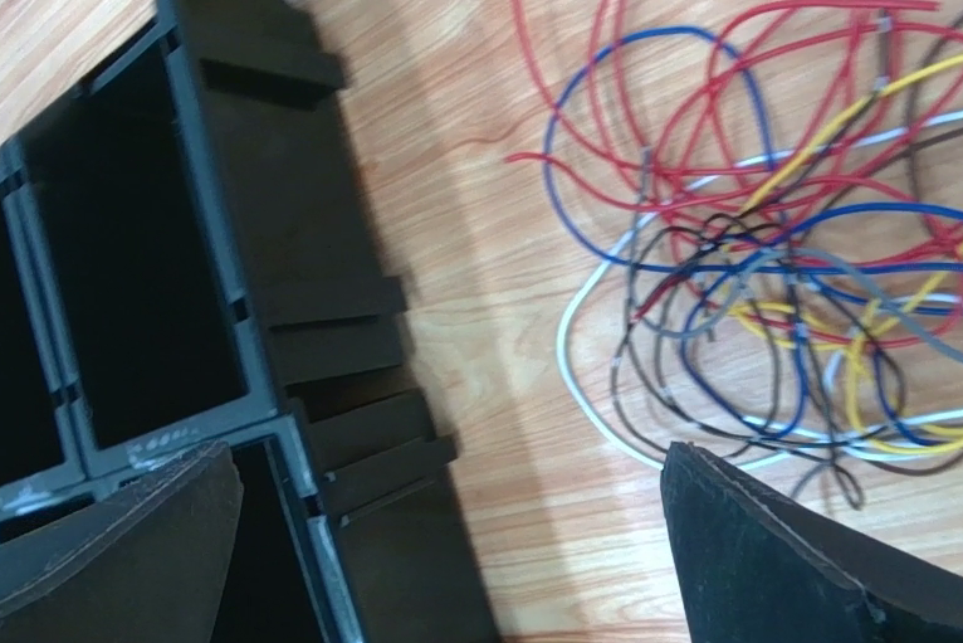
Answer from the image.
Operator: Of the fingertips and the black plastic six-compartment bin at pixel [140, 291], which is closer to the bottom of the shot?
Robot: the fingertips
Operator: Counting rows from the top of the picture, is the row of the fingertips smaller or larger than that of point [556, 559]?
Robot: smaller
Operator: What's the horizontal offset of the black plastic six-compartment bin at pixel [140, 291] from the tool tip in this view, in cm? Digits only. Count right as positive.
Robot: -13.5
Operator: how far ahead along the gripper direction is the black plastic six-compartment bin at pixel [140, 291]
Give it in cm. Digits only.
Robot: 16.5
